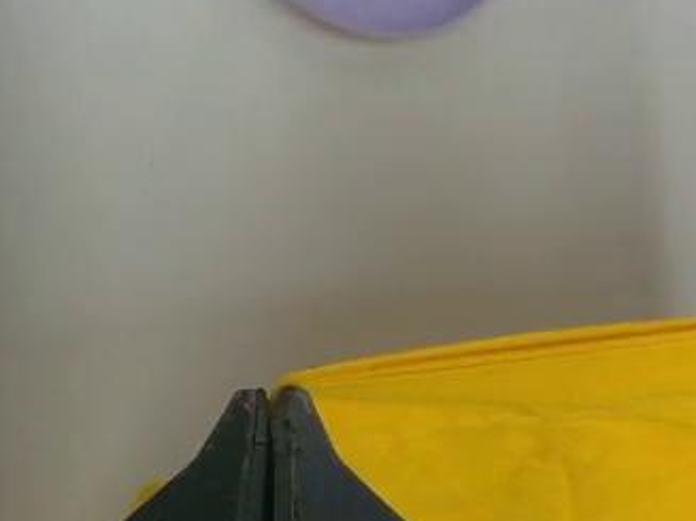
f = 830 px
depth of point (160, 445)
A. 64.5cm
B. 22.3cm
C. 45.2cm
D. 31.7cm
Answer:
C. 45.2cm
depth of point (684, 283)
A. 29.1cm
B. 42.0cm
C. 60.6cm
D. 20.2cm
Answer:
C. 60.6cm
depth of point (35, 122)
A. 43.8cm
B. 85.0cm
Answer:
A. 43.8cm
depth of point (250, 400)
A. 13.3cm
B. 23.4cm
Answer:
A. 13.3cm
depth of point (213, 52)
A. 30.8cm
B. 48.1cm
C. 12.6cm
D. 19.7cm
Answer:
B. 48.1cm
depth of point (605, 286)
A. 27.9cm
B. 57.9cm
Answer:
B. 57.9cm
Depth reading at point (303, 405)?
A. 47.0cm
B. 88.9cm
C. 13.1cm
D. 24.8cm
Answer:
C. 13.1cm
